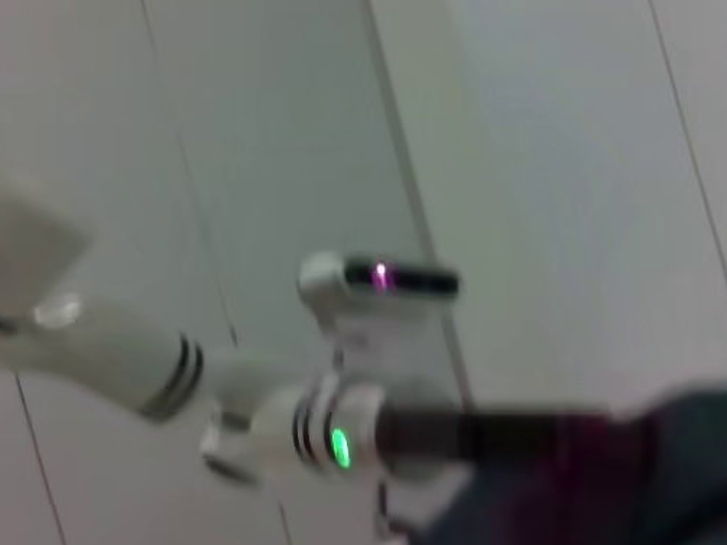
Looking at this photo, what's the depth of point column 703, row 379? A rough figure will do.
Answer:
Point column 703, row 379 sits about 34 inches away.
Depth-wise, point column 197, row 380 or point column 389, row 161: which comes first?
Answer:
Point column 197, row 380 is closest.
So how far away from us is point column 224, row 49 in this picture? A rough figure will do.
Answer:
60 inches from the camera.
